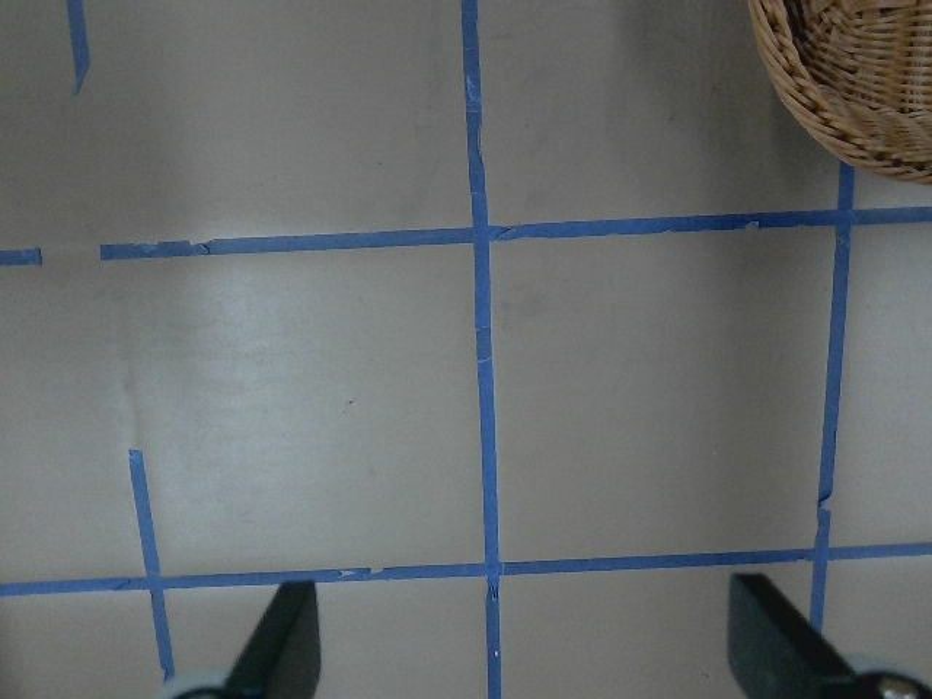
To line the gripper up with the basket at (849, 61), it should move 21.8 centimeters right and 20.9 centimeters up.
To be level with the basket, the gripper must still advance 26.5 centimeters.
